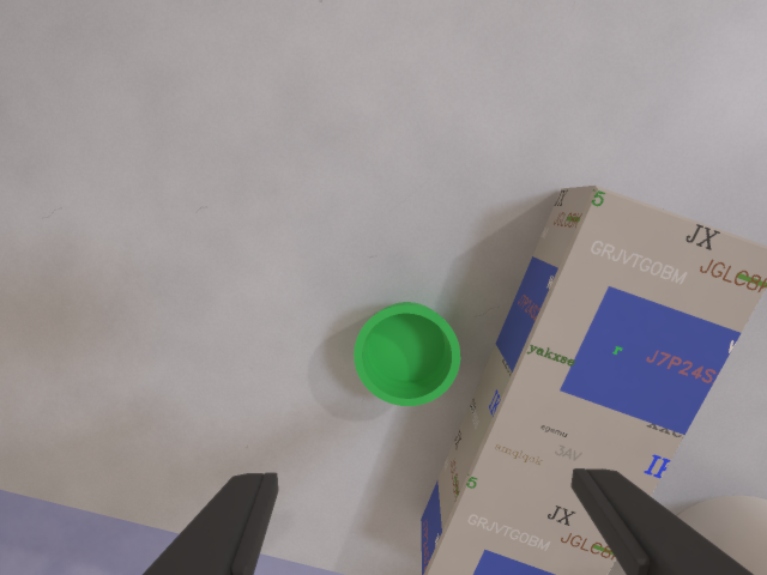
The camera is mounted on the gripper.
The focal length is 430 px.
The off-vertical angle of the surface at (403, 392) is 9 deg.
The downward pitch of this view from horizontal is 78 deg.
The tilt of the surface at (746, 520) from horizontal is 84 deg.
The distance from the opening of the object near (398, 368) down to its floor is 1.0 centimeters.
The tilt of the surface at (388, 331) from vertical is 90 deg.
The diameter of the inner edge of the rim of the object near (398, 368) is 2.8 centimeters.
